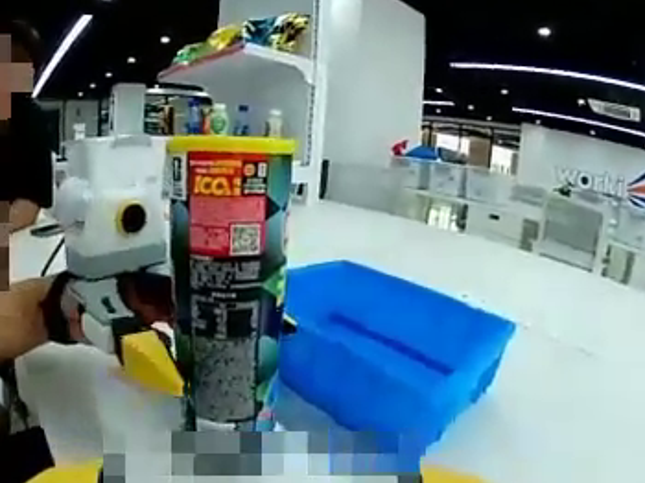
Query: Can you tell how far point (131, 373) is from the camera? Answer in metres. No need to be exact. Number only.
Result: 0.22
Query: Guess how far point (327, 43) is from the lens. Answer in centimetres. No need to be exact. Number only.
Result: 130
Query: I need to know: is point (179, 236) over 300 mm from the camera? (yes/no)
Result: No
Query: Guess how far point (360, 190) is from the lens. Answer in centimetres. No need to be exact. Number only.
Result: 241
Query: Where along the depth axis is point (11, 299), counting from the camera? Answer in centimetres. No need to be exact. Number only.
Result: 26
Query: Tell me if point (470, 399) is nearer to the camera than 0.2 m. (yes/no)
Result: No
